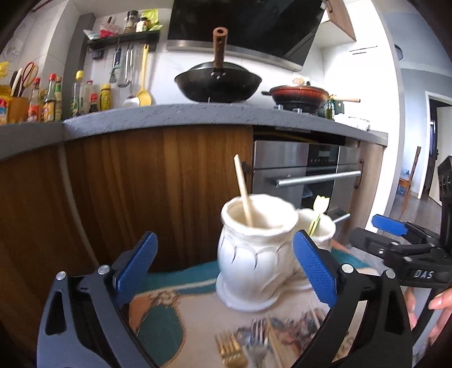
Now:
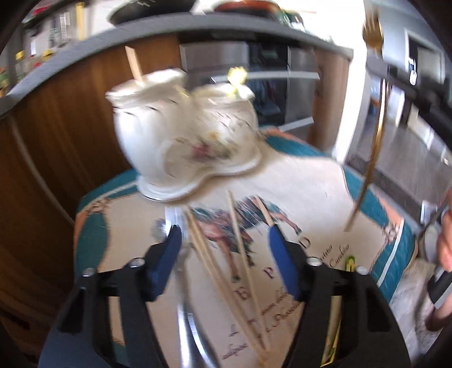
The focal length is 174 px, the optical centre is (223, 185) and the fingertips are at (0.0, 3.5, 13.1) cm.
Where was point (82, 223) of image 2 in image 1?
[145, 309]
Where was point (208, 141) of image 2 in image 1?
[298, 269]
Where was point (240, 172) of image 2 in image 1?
[308, 289]
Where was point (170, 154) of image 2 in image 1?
[271, 283]
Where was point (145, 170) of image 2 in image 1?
[240, 289]
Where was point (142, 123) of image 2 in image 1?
[259, 262]
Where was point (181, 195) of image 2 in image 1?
[263, 308]
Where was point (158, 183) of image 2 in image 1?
[246, 298]
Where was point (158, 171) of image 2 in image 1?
[254, 294]
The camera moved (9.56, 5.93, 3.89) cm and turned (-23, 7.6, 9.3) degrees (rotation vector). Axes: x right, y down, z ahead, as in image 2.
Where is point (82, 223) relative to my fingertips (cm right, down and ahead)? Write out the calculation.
Match in image 1: (145, 309)
Lens distortion: too large to triangulate
Depth by eye ≈ 19.6 cm
Right of the camera ≈ -21.5 cm
Down from the camera ≈ 5.7 cm
From the fingertips = (right, down, depth) - fingertips = (-21.5, 5.7, 19.6) - (0.0, 3.5, 13.1) = (-21.5, 2.2, 6.5) cm
Would the fingertips close on that exact spot? no
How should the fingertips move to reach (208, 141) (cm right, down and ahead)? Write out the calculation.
Match in image 1: (298, 269)
Lens distortion: too large to triangulate
Depth by eye ≈ 19.2 cm
Right of the camera ≈ -1.8 cm
Down from the camera ≈ -5.1 cm
From the fingertips = (right, down, depth) - fingertips = (-1.8, -5.1, 19.2) - (0.0, 3.5, 13.1) = (-1.8, -8.6, 6.1) cm
Would the fingertips close on that exact spot? no
